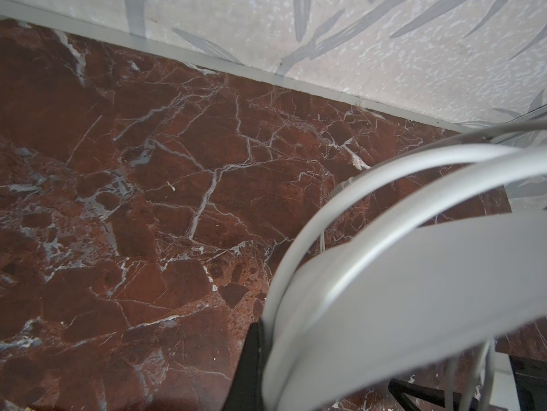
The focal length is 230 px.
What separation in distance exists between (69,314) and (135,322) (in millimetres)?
52

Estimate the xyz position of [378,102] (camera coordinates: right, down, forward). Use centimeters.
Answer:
(21.1, -19.4, 47.1)

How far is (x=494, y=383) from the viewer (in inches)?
7.38

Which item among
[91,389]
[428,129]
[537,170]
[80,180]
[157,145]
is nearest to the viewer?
[537,170]

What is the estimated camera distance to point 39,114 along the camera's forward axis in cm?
21.4

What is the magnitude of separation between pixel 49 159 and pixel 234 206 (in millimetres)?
181

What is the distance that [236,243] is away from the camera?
0.263 m

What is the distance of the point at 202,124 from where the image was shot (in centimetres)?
28.1

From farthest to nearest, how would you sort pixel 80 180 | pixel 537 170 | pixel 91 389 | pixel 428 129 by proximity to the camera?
pixel 428 129 > pixel 80 180 > pixel 91 389 > pixel 537 170

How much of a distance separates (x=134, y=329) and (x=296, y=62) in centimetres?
38.6

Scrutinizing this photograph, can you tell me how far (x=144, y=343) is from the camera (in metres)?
0.207

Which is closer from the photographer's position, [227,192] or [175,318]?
[175,318]

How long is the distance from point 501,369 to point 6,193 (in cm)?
43.3

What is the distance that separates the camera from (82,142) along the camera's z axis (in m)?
0.223

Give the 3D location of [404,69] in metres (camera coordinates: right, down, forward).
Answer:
(0.222, -0.216, 0.397)

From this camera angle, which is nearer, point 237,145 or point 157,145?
point 157,145

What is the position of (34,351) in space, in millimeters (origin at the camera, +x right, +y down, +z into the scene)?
(-190, 108, 176)

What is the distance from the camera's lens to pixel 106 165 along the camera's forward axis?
22.7cm

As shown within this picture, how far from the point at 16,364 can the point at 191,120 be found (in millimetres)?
256

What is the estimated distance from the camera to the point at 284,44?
1.086 ft

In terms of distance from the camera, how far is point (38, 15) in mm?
240

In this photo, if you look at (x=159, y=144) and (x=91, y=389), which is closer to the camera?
(x=91, y=389)

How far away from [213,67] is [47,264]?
27.9 cm
